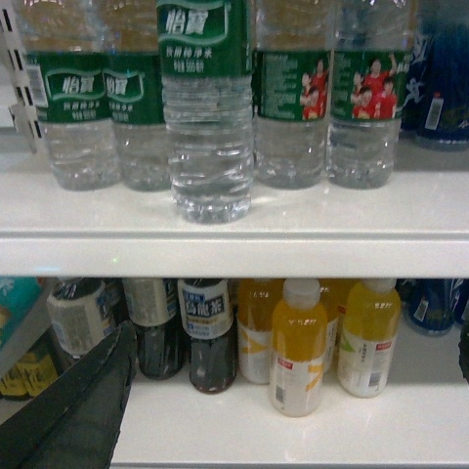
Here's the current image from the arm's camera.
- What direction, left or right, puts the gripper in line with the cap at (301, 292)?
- right
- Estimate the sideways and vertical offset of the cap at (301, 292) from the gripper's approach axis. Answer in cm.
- right by 3.1 centimetres, down by 18.3 centimetres
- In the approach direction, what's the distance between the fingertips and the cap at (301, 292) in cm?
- 25.7 centimetres
